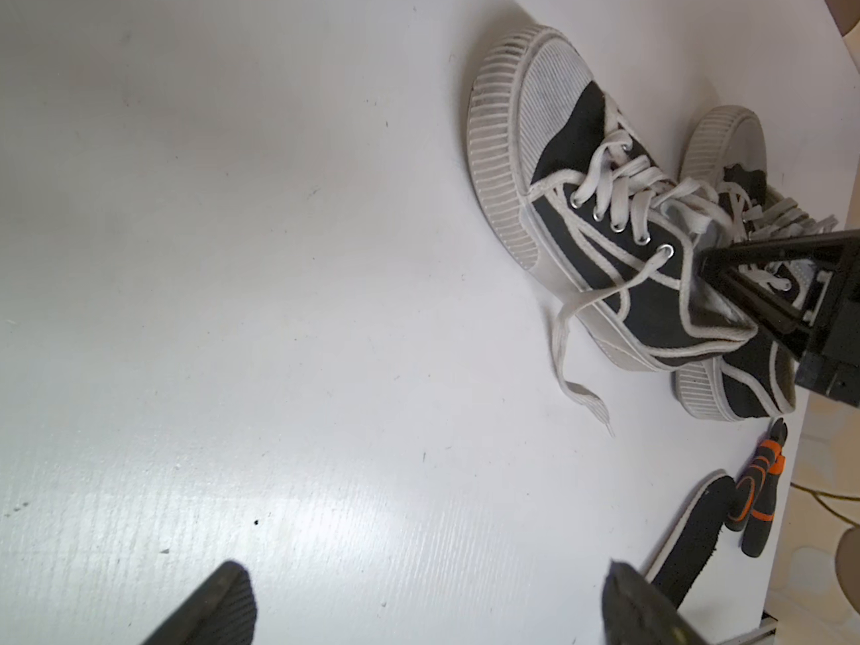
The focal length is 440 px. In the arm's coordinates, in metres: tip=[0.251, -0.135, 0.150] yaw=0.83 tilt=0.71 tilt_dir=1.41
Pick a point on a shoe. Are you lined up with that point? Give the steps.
Shoe: pixel (555, 146)
Spot straight below the gripper: (255, 426)
Offset right in the image ≈ 0.146 m
Offset up in the image ≈ 0.129 m
Image right, in the arm's axes = (cos(yaw), sin(yaw)) = (cos(0.83), sin(0.83)) = (0.675, 0.738)
Image up, in the arm's axes = (-sin(yaw), cos(yaw)) = (-0.738, 0.675)
Move = offset right × image right + offset up × image up = 0.146 × (0.675, 0.738) + 0.129 × (-0.738, 0.675) = (0.003, 0.195) m
Goal = tip + move = (0.251, -0.135) + (0.003, 0.195) = (0.254, 0.060) m
Distance to move = √(0.003² + 0.195²) = 0.195 m
Lined up (within 0.02 m)? 0.195 ≥ 0.02, so no
